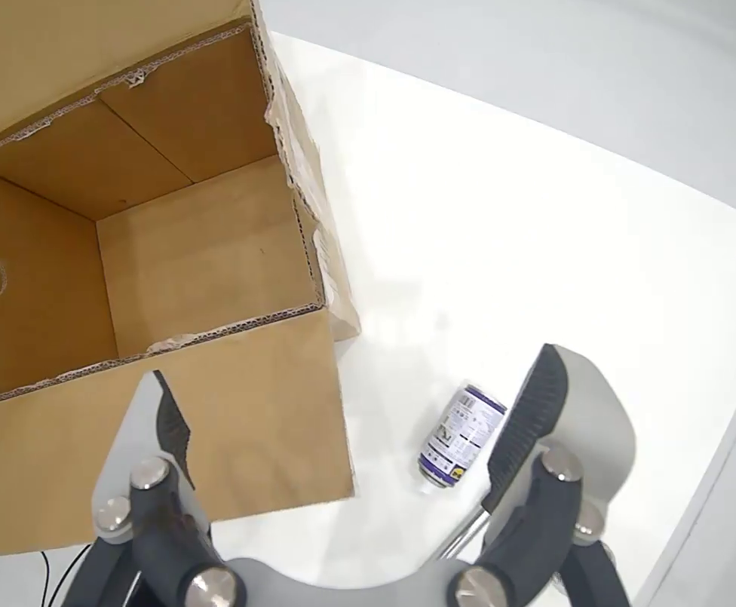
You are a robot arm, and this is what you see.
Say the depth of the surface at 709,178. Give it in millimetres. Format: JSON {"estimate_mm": 906}
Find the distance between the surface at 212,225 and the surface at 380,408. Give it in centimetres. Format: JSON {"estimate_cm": 28.7}
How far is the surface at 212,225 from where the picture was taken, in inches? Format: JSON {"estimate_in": 16.9}
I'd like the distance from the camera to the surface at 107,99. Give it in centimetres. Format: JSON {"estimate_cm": 31.4}
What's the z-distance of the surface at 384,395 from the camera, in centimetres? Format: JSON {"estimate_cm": 38.8}
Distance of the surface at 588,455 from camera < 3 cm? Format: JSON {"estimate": false}
